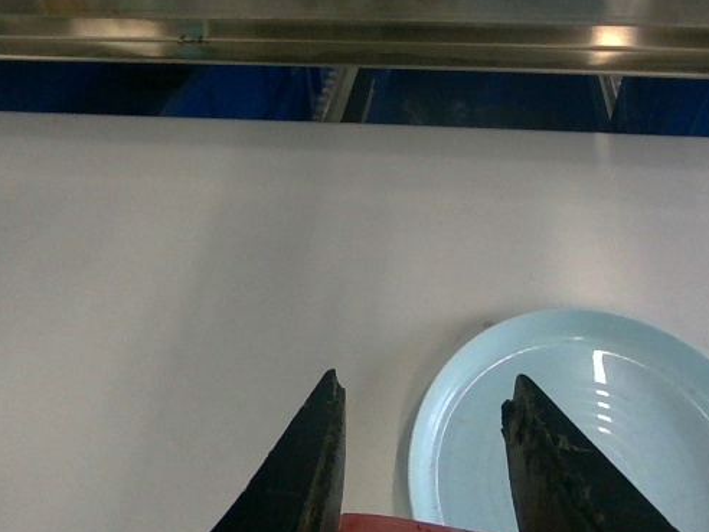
Operator: Give me the depth of the point at column 435, row 489. Tell me briefly.
Robot: The depth of the point at column 435, row 489 is 0.290 metres.
Operator: Tell me how far into the scene the point at column 322, row 332 sits, measured from the camera. Tell me briefly.
Robot: From the lens, the point at column 322, row 332 is about 0.356 metres away.
Operator: How far from the camera would you say the point at column 26, row 204 is? Tell me briefly.
Robot: In this image, the depth of the point at column 26, row 204 is roughly 0.441 metres.
